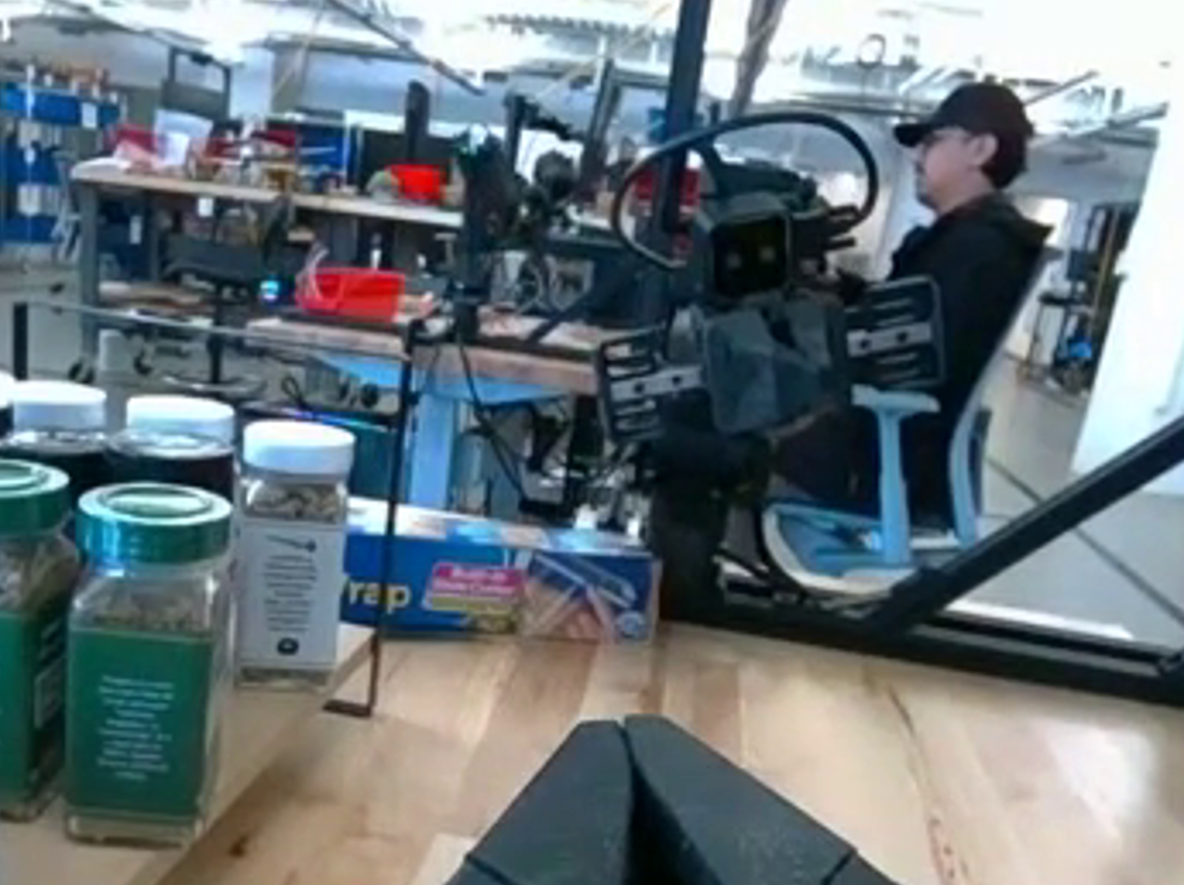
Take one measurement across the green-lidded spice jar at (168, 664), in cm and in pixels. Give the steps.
Actual span ≈ 4.4 cm
Edge pixels: (71, 661), (226, 667)
Apparent span = √((226 − 71)² + (667 − 661)²) = 155 px
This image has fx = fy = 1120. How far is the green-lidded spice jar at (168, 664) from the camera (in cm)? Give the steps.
Distance = focal length × actual span ÷ apparent span = 1120 × 4.4 ÷ 155 = 31.8 cm
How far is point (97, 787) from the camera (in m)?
0.340
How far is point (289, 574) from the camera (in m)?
0.466
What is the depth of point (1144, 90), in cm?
378.7
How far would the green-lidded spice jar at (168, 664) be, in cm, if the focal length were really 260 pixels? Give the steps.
Distance = focal length × actual span ÷ apparent span = 260 × 4.4 ÷ 155 = 7.4 cm
